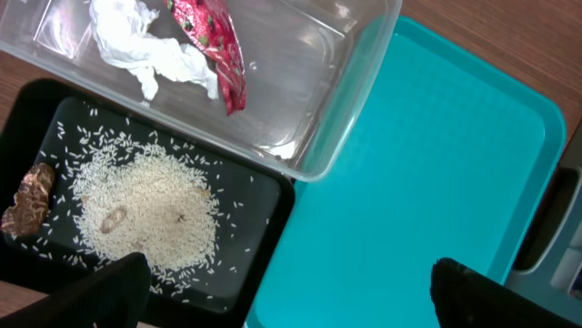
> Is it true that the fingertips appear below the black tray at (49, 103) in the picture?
Yes.
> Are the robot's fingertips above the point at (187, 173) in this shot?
No.
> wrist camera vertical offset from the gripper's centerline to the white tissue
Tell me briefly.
A correction of 4.3cm up.
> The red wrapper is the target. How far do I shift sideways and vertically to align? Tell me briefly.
About 8.8cm to the left and 7.7cm up.
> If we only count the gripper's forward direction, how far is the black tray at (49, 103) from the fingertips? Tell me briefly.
Still 21.4cm.
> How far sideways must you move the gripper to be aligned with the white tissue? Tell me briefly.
Should be 13.6cm to the left.
